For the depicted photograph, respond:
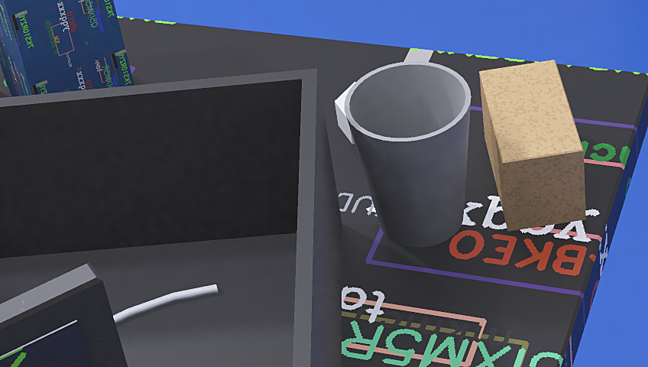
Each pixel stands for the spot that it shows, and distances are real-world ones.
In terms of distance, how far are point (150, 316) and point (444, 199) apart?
185mm

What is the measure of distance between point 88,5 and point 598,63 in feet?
4.928

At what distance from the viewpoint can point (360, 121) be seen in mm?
1022

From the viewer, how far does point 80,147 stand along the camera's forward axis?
101.6 cm

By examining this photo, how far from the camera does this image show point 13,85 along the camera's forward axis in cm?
116.8

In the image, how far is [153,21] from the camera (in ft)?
4.101

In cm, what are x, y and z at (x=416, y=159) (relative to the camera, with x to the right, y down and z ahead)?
(5.2, -1.4, 98.2)

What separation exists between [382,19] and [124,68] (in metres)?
1.532

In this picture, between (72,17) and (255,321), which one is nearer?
(255,321)

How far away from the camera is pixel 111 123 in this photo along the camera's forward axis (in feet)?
3.291

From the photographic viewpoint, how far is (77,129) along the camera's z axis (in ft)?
3.302

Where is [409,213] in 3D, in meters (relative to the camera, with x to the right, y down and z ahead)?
(0.050, 0.018, 1.018)

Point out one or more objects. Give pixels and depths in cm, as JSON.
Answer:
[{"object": "box", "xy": [532, 145], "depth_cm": 101.1}]

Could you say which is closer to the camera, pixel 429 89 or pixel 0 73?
pixel 429 89

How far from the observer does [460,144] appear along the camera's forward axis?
39.17 inches

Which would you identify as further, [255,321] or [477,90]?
[477,90]

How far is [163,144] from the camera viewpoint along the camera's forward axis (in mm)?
1013

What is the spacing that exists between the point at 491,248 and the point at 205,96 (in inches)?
7.59
